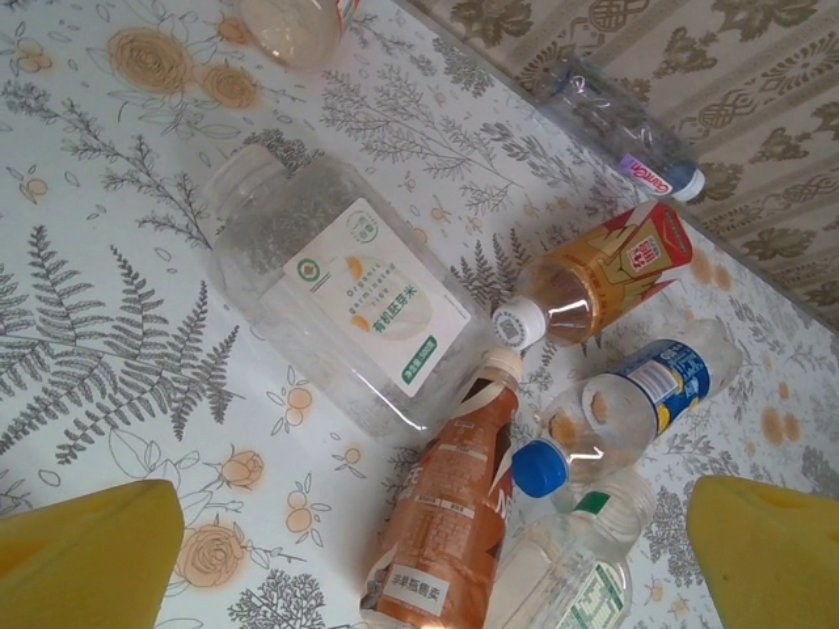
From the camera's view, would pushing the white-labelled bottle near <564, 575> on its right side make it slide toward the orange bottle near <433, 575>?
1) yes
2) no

1) yes

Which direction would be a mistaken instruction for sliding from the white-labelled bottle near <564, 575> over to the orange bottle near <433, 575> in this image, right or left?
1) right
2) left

1) right

